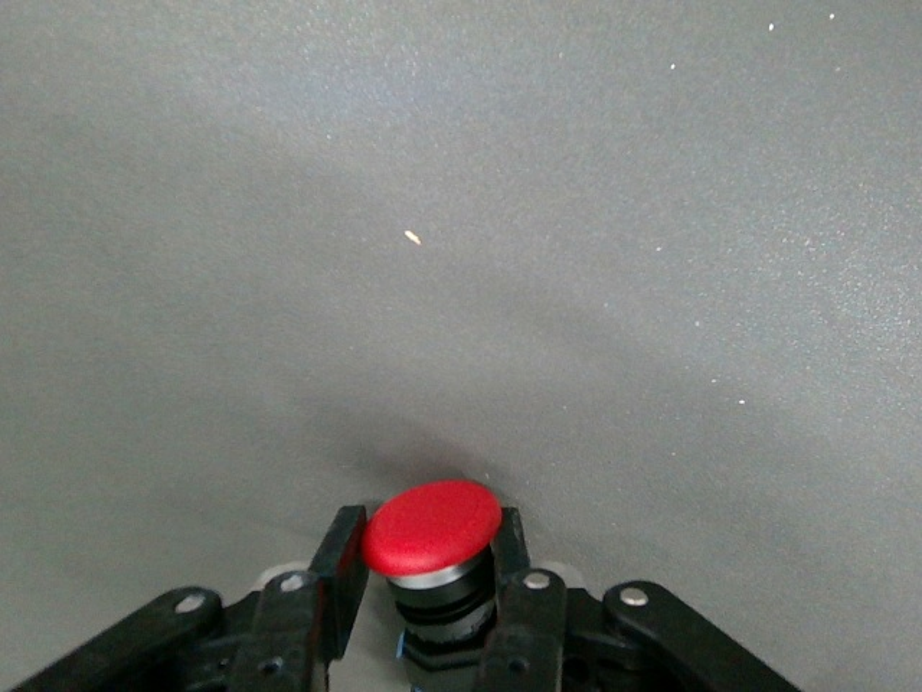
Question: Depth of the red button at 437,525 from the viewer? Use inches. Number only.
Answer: 5.4

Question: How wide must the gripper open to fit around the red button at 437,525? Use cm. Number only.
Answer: 3.6

